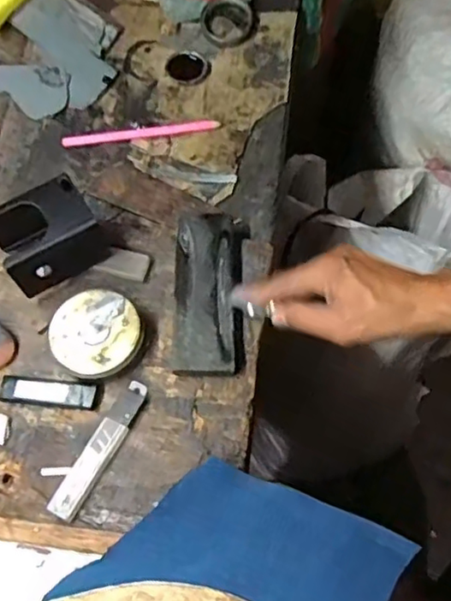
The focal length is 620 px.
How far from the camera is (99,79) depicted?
67.6cm

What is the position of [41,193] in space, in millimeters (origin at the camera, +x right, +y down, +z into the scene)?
(-148, -84, 523)

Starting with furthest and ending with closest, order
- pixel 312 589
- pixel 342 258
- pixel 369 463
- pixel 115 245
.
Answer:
pixel 369 463 > pixel 115 245 > pixel 342 258 > pixel 312 589

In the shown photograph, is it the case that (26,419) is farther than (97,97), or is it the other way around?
(97,97)

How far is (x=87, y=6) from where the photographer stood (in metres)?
0.720

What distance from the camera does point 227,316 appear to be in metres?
0.519

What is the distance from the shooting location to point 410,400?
1342 millimetres

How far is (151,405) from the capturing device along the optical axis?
49.9 centimetres

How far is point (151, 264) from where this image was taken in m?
0.557

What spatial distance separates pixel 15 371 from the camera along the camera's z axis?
1.714ft

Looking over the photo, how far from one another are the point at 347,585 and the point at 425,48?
0.742m

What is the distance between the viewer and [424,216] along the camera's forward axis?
2.908ft

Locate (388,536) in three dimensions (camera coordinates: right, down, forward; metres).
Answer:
(0.117, 0.168, 0.416)

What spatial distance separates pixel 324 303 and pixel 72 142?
31.9 centimetres

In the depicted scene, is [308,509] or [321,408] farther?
[321,408]

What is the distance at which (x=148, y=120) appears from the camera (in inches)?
25.92

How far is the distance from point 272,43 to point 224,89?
0.257ft

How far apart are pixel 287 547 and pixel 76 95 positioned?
498 millimetres

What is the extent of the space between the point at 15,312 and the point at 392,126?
617 millimetres

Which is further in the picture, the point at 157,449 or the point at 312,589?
the point at 157,449

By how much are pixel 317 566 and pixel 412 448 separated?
3.274 feet

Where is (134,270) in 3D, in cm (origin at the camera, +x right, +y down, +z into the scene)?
(-7.8, -2.3, 55.1)

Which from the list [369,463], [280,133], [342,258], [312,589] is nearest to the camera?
[312,589]
